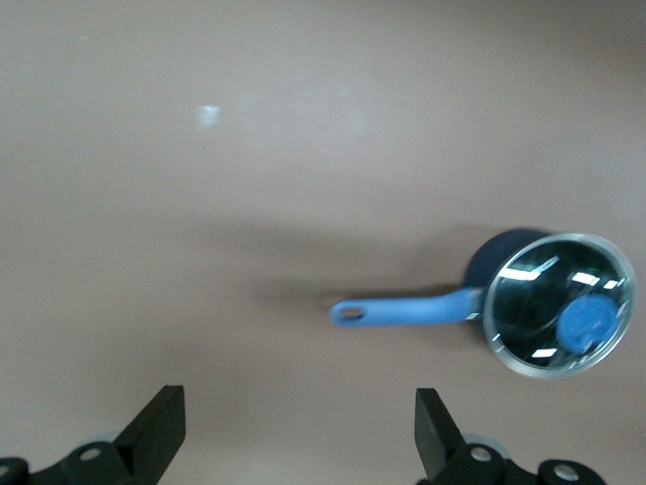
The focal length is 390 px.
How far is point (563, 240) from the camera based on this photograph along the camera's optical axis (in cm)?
42.7

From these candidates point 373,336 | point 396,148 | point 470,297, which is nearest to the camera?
point 470,297

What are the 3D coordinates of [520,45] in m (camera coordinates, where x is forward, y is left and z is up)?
(0.463, -0.232, 0.240)

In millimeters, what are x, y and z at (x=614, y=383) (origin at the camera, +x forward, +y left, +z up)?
(554, -411, -195)

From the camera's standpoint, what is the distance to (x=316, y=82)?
46.5 cm

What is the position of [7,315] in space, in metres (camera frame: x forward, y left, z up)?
(0.509, 0.418, -0.090)

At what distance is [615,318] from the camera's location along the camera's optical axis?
43.1cm

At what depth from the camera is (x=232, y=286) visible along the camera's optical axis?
51.0 centimetres

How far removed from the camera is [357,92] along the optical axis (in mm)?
468

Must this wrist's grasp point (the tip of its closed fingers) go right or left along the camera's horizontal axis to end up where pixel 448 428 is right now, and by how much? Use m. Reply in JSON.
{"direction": "right", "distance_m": 0.048}

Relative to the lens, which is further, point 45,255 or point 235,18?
point 45,255

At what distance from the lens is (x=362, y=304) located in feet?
1.396

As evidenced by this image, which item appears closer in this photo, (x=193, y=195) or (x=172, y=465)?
(x=193, y=195)

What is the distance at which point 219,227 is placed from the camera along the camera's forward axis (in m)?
0.495

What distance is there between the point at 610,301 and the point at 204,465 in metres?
0.570

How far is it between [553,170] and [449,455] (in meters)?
0.484

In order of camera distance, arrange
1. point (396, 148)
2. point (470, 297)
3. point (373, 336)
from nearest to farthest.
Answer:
1. point (470, 297)
2. point (396, 148)
3. point (373, 336)

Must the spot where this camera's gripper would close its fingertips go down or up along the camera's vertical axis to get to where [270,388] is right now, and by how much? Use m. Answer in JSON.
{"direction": "down", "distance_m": 0.133}

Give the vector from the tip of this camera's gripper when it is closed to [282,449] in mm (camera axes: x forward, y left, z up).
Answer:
(394, 53, -228)

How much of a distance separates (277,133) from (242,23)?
12.9 centimetres

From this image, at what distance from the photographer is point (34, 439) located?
0.544 metres

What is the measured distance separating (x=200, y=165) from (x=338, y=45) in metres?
0.218

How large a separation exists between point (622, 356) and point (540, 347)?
19.7cm

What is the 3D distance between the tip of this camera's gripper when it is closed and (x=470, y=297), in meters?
0.331

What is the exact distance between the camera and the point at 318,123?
1.555 feet

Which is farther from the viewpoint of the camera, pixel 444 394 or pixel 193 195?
pixel 444 394

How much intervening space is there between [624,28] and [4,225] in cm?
79.2
